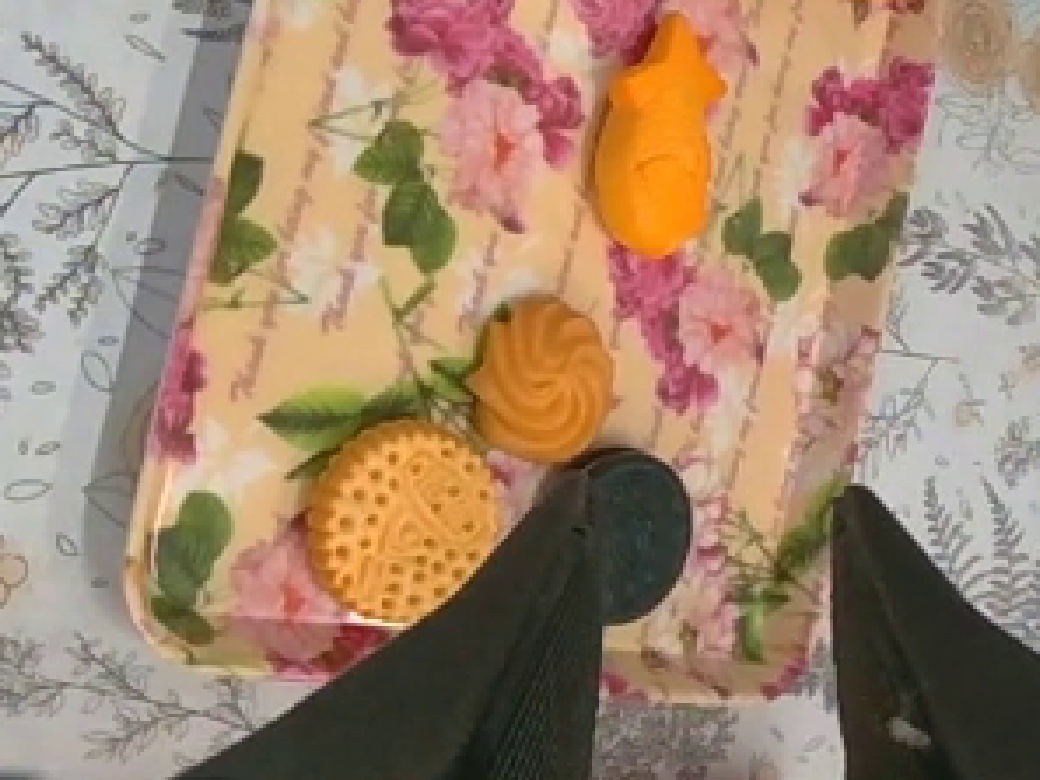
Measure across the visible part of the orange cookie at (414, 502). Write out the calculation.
Actual span ≈ 4.5 cm
Endpoints: (330, 588), (468, 449)
Span in the image = √((468 - 330)² + (588 - 449)²) = 196 px
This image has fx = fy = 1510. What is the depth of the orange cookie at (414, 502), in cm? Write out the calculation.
Depth = focal length × actual span / span in the image = 1510 × 4.5 / 196 = 34.7 cm
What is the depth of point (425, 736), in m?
0.084
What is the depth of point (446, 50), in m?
0.362
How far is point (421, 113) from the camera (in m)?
0.359
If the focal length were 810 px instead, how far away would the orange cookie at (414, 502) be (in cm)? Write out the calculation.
Depth = focal length × actual span / span in the image = 810 × 4.5 / 196 = 18.6 cm
